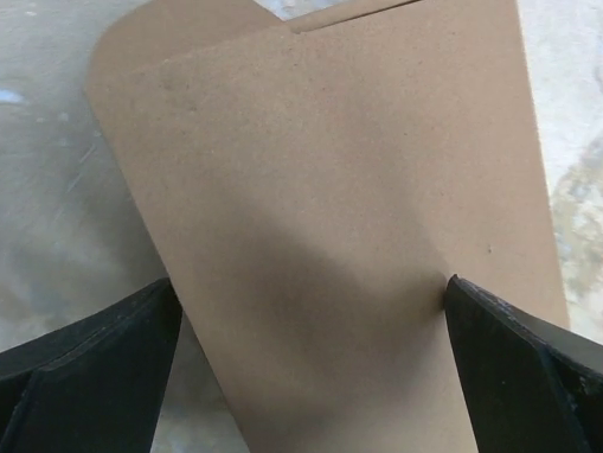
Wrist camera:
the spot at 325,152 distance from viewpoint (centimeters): 12.5
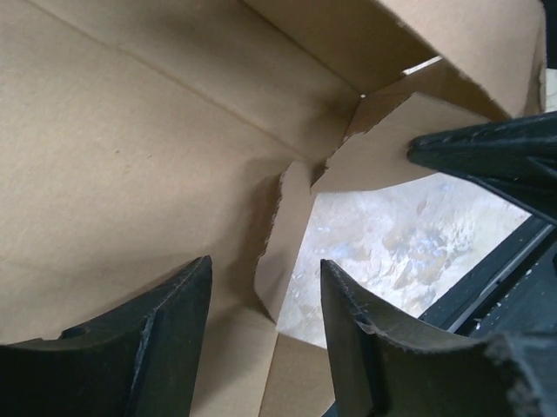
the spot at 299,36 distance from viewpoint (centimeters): 17.7
